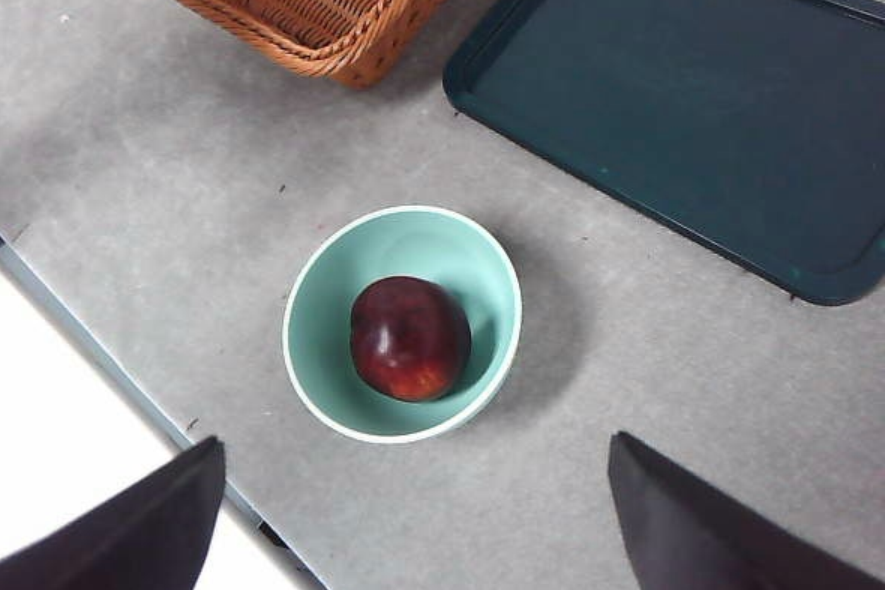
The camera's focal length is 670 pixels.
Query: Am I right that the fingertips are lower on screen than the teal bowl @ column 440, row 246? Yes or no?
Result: Yes.
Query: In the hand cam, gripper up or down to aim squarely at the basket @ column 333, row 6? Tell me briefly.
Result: Go up.
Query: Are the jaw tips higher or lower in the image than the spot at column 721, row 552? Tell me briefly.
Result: The jaw tips are higher in the image.
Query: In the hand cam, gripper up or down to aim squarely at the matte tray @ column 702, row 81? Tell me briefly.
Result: Go up.
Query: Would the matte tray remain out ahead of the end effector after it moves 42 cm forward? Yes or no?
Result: no
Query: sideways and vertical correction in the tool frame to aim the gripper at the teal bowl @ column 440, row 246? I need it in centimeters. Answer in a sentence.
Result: It's 1.2 cm to the right and 3.7 cm down in the gripper's frame.
